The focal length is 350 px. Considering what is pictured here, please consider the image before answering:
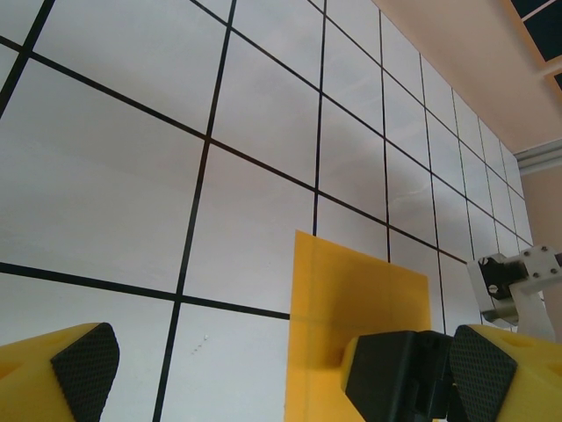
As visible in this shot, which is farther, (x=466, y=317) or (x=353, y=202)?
(x=466, y=317)

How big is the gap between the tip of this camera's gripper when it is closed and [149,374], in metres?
0.106

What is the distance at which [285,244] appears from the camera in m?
0.244

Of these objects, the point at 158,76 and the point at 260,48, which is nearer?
the point at 158,76

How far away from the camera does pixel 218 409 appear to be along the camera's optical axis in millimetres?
184

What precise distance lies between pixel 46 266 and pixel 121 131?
0.078 meters

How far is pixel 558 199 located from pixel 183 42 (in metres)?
0.814

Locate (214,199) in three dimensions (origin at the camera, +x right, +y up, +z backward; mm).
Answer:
(-40, 9, -215)

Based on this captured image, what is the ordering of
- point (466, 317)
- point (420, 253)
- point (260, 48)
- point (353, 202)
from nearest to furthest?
1. point (260, 48)
2. point (353, 202)
3. point (420, 253)
4. point (466, 317)

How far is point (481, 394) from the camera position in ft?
0.267

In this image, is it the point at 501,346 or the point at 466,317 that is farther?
the point at 466,317

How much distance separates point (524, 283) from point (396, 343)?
0.298 ft

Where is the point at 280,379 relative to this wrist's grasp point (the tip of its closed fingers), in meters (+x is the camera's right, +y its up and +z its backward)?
(-0.001, -0.069, -0.121)

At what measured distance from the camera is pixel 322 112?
1.020ft

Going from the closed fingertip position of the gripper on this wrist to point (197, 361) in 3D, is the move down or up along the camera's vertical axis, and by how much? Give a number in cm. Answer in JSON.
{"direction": "down", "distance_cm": 4.4}

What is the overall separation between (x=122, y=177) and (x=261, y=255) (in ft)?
0.317

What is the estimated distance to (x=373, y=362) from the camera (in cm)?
20.5

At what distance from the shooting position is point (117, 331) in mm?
162

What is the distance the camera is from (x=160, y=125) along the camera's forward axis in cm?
20.2

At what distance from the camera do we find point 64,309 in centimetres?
15.1

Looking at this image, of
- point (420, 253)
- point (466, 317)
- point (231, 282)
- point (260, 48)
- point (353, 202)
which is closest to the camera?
point (231, 282)

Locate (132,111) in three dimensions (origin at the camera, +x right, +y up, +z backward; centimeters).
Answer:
(-8.2, 5.7, -19.3)

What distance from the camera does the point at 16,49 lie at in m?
0.162

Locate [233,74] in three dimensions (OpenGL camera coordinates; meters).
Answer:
(-0.033, 0.100, -0.250)

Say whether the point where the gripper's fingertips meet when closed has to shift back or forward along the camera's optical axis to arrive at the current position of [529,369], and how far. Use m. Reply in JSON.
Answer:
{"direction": "back", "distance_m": 0.027}

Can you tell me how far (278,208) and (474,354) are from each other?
0.175 meters

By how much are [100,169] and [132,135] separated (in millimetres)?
27
